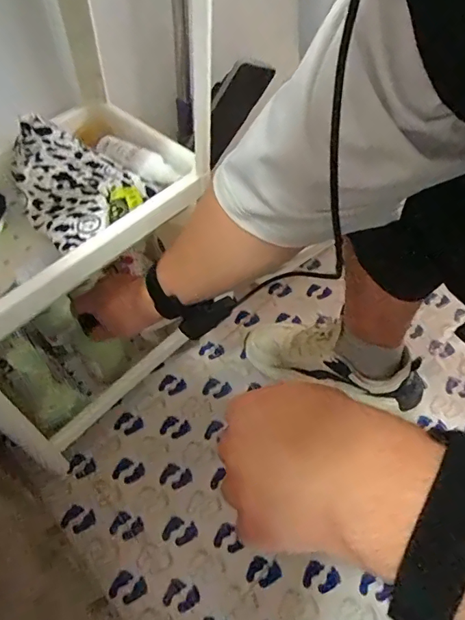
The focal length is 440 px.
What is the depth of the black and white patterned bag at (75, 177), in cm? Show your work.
Endpoints: (20, 117), (148, 199)
Actual size ≈ 18.3 cm
Size in pixels = √((148 − 20)² + (199 − 117)²) = 152 px
Distance = focal length × actual size ÷ size in pixels = 440 × 18.3 ÷ 152 = 53.0 cm
